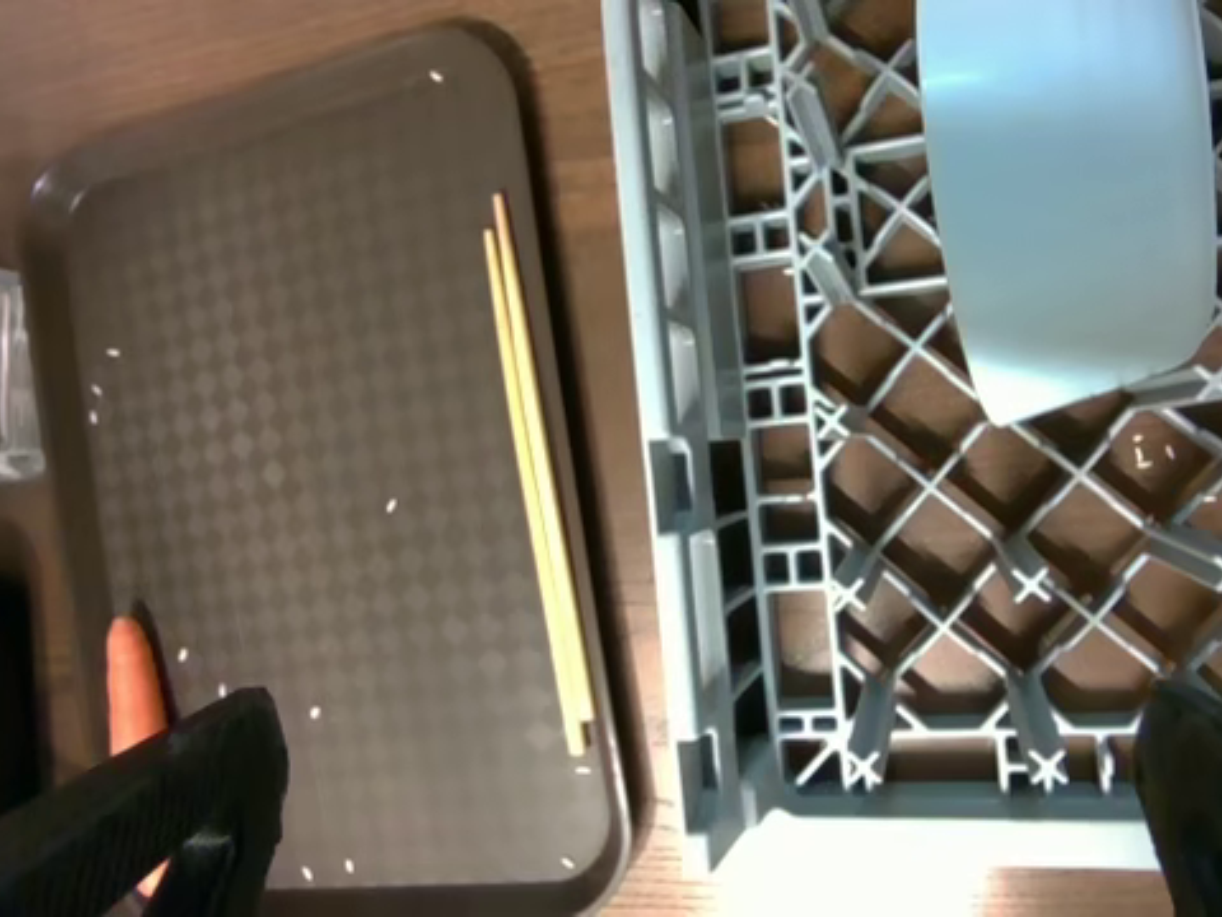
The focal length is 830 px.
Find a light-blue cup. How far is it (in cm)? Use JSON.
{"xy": [1067, 189], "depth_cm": 15.0}
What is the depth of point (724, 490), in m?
0.34
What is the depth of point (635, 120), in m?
0.26
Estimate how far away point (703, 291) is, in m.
0.30
